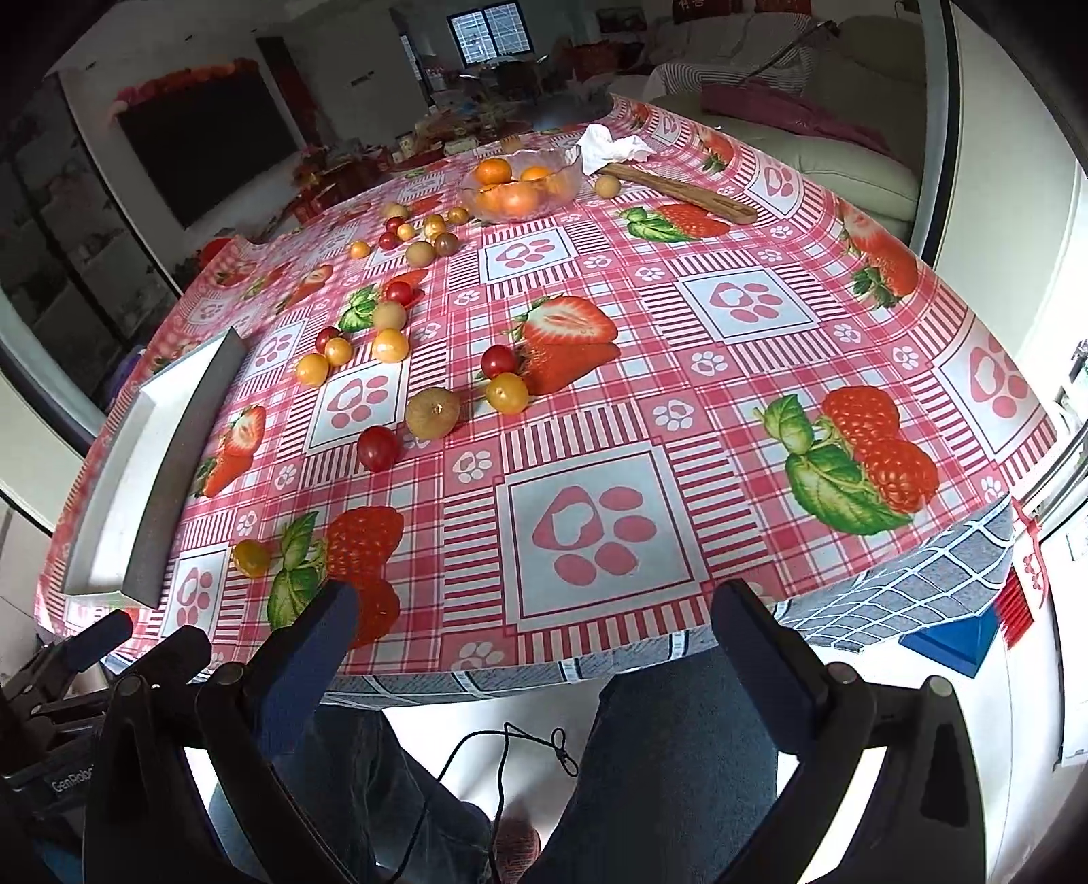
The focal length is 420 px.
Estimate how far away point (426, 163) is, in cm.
146.1
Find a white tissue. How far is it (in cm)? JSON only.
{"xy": [598, 148], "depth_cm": 37.1}
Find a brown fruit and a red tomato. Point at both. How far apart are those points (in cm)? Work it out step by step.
Brown fruit: pixel (432, 413), depth: about 19.8 cm
Red tomato: pixel (375, 449), depth: about 19.8 cm
Difference across the image: about 3.4 cm
Depth difference = 19.8 - 19.8 = 0.0 cm
Distance = sqrt(difference across the image^2 + depth difference^2) = sqrt(3.4^2 + 0.0^2) = 3.4 cm
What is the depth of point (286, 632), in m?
0.077
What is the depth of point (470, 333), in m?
0.257
